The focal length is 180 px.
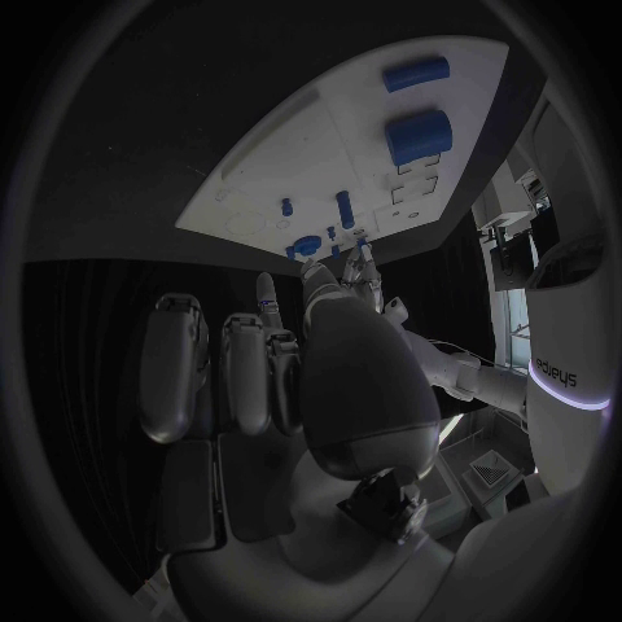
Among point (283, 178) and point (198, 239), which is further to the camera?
point (198, 239)

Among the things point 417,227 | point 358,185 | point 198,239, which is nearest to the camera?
point 358,185

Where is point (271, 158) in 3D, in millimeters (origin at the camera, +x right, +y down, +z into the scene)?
(-31, -111, 136)

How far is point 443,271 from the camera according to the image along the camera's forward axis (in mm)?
1102

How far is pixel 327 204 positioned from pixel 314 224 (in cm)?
7.4

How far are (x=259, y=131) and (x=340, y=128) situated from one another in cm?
7.4

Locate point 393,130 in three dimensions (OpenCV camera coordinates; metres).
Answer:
(0.082, -0.135, 0.119)

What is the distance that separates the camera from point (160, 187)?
0.14 m

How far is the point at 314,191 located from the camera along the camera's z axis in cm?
19.5

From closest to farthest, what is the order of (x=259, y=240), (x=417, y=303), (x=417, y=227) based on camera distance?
1. (x=259, y=240)
2. (x=417, y=227)
3. (x=417, y=303)

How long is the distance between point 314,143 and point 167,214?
20.2cm

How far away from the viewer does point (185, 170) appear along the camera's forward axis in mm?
135

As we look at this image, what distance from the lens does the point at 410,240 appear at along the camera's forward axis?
48.8 cm

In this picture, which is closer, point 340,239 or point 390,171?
point 390,171

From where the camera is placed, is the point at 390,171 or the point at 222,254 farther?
the point at 222,254

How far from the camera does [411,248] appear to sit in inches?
22.53

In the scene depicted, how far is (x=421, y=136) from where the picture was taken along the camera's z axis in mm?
108

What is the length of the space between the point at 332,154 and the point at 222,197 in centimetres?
13.4

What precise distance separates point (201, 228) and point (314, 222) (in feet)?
0.61

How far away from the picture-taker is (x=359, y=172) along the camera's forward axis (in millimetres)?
193

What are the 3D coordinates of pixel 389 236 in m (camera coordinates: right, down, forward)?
(0.231, -0.164, 0.437)

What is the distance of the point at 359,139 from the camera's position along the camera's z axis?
0.14 m
